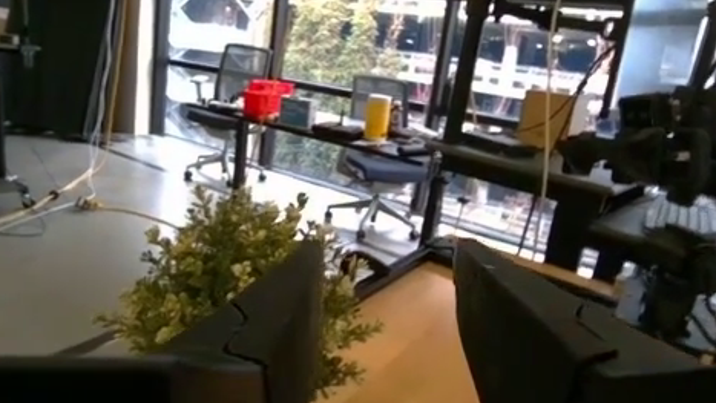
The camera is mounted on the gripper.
### is pixel [174, 54] closer than 10 m to the camera
True or false?
true

### the depth at pixel [396, 239], in m?
3.42

### How far away from the viewer does pixel [407, 363] sit, in m?
0.59

### Which one is closer to the lens, pixel [88, 298] or pixel [69, 232], in this image?
pixel [88, 298]

### depth from camera for pixel [474, 308]
Give it in m.
0.10

